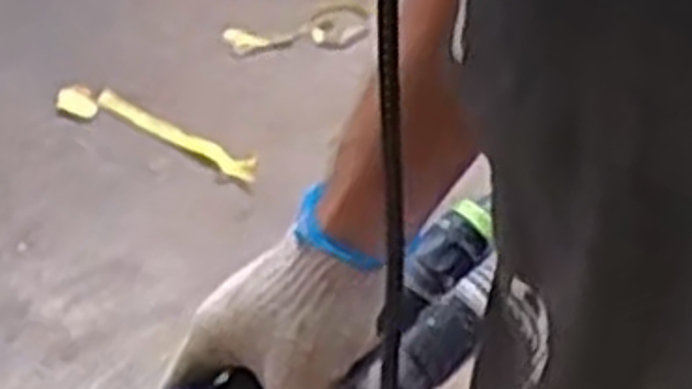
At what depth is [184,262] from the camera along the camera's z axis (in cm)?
141.6

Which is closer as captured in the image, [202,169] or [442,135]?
[442,135]

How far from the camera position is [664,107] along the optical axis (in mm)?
235

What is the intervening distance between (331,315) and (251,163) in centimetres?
96.0

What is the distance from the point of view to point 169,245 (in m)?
1.40

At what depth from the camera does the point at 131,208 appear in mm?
1435

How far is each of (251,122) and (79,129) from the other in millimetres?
199

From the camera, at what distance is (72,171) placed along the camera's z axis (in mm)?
1467

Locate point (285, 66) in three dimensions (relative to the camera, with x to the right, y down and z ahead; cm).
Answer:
(-7.3, -15.4, 153.9)

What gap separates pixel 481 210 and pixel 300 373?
126mm

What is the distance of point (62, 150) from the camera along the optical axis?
1.47m

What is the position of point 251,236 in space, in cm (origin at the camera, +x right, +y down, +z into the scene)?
(-10.7, 4.7, 145.4)

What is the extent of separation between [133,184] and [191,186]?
0.09 metres

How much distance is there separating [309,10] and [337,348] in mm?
1091

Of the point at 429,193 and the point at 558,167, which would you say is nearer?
the point at 558,167

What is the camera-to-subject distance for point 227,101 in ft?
4.99

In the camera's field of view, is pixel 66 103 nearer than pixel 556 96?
No

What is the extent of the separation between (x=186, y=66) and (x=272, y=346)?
3.481ft

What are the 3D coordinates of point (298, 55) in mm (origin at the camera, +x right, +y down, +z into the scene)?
(-57, -168, 1544)

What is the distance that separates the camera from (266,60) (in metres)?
1.55

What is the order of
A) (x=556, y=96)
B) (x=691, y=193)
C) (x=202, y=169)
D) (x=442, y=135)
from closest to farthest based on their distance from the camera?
(x=691, y=193)
(x=556, y=96)
(x=442, y=135)
(x=202, y=169)

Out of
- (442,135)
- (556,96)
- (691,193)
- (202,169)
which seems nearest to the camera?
(691,193)

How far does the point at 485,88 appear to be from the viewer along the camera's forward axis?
28.9cm
